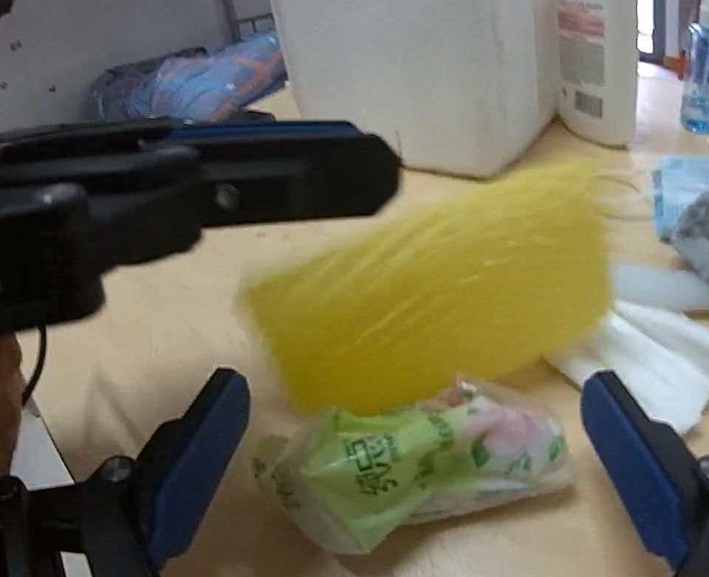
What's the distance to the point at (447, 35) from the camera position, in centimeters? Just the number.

20.9

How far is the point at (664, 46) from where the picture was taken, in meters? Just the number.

2.400

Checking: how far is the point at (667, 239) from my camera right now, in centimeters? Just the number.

17.8

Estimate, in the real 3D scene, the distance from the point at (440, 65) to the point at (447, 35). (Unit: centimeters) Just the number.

1.8

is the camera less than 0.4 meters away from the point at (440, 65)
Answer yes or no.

yes

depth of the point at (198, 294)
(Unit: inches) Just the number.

9.1

